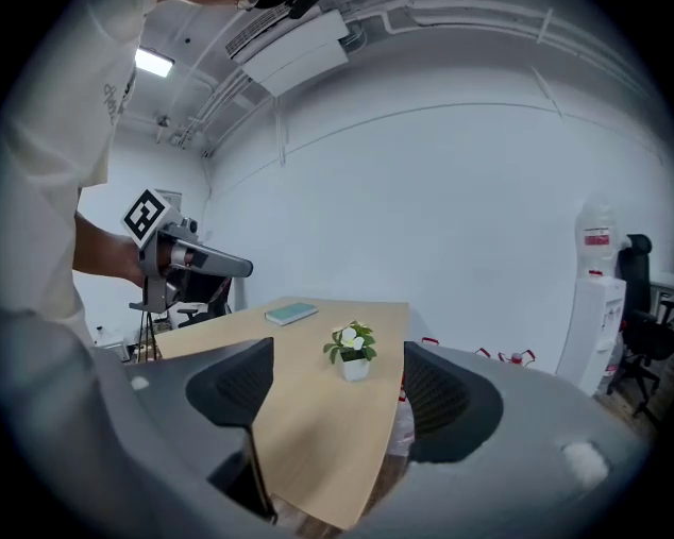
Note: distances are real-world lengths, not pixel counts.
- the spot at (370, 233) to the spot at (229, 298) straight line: 2.05 meters.
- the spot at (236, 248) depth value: 1.76 meters.
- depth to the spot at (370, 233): 1.04 meters.
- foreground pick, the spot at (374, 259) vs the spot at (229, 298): The spot at (374, 259).
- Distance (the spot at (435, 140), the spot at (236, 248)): 2.19 meters.
